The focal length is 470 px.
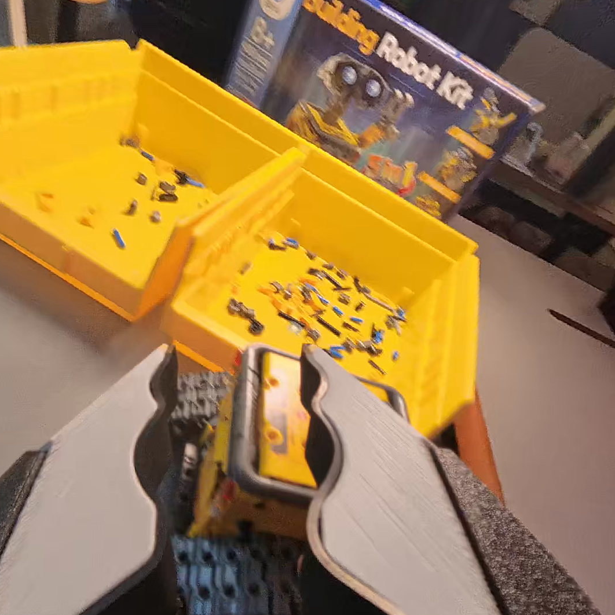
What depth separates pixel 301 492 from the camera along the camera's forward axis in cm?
17.7

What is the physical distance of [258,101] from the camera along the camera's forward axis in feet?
1.972

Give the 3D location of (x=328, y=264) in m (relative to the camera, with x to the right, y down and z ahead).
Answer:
(0.018, -0.041, 0.576)

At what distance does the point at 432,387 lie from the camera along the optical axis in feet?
1.212

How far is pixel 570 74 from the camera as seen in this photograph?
1784 millimetres

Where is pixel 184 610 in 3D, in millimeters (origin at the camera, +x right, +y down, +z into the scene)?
(-53, 132, 174)

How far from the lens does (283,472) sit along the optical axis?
17.9 cm

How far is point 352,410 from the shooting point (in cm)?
10.4

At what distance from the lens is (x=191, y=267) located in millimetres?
322

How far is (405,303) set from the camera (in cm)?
58.3

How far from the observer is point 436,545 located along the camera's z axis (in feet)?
0.233
